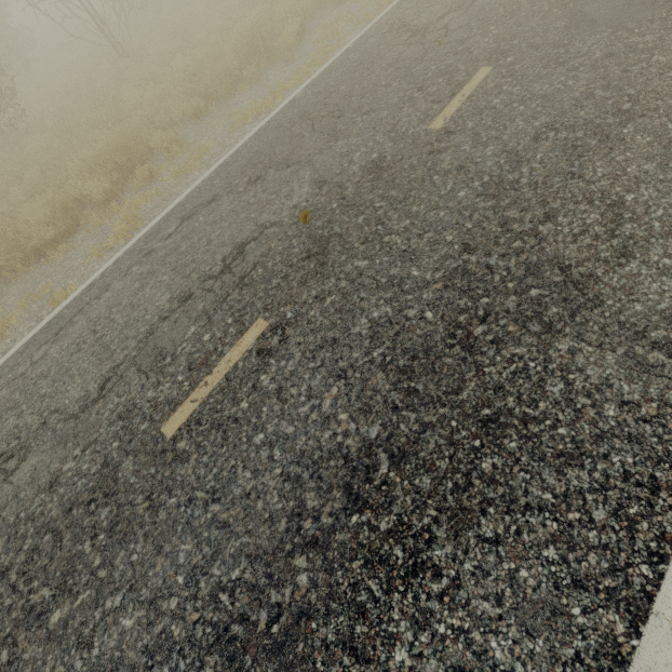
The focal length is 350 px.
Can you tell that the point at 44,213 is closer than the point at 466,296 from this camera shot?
No

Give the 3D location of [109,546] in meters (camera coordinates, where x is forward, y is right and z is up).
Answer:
(2.95, -1.94, -1.80)

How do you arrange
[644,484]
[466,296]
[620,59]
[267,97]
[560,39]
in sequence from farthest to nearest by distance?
1. [267,97]
2. [560,39]
3. [620,59]
4. [466,296]
5. [644,484]

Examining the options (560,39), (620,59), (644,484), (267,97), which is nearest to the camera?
(644,484)

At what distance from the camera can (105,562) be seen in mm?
2883

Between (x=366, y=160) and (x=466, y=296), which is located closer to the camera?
(x=466, y=296)

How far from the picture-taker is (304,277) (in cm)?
394

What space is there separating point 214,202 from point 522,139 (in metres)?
4.39

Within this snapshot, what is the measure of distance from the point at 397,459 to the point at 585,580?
1272 millimetres

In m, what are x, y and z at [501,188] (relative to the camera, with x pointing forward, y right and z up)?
(3.77, 1.79, 1.60)

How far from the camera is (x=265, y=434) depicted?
3066 millimetres

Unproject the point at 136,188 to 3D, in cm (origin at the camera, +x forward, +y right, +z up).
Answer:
(714, -415, 306)

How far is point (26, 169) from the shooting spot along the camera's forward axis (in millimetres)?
9056

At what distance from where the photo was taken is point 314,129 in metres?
5.75

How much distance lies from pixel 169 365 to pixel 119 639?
7.66ft

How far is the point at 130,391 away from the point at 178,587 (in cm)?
208

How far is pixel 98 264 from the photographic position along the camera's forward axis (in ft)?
19.7

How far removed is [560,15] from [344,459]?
7100mm

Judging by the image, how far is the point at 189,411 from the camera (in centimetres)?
343

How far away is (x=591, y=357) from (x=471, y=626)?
2035mm

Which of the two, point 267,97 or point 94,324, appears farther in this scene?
point 267,97

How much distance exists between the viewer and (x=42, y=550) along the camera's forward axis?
311 centimetres

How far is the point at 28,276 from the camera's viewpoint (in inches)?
261
